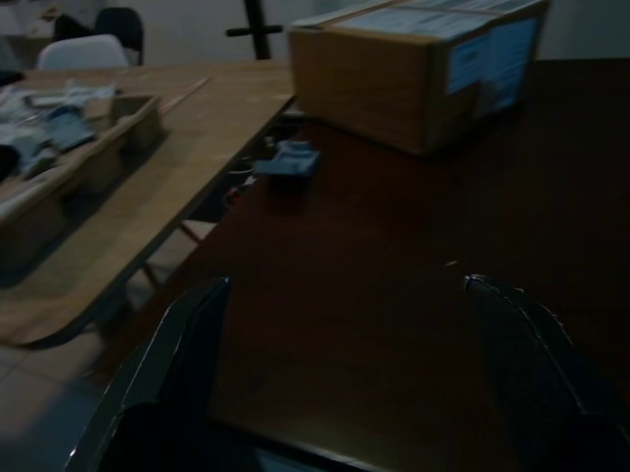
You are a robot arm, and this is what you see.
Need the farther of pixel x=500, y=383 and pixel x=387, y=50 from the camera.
pixel x=387, y=50
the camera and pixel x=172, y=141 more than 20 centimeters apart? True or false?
True
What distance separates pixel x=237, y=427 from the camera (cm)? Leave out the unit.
20
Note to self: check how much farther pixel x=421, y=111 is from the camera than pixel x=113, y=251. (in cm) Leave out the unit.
8
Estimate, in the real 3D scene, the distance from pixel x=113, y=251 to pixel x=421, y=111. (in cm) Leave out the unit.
31
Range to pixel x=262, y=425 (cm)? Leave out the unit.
20
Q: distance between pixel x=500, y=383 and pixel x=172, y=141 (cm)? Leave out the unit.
50
